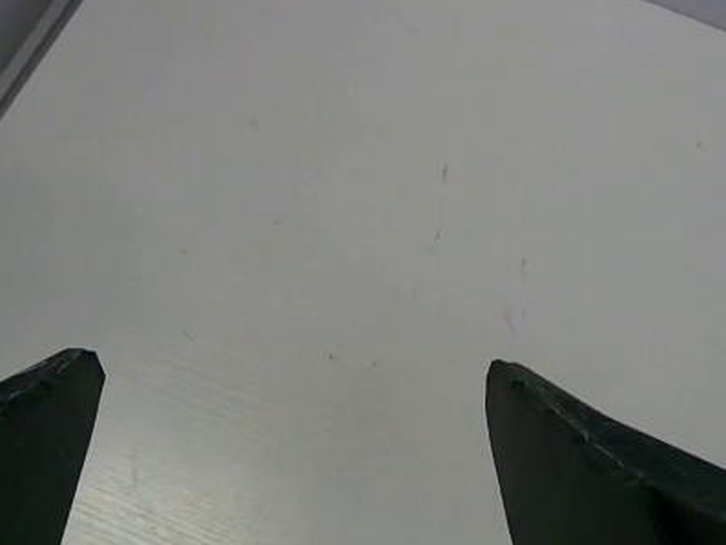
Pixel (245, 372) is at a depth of 16.8 inches.
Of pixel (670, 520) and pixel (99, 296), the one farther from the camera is pixel (99, 296).
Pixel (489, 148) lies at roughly 21.4 inches from the camera.
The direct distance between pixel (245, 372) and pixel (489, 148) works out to 10.0 inches.
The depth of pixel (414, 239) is 19.5 inches.
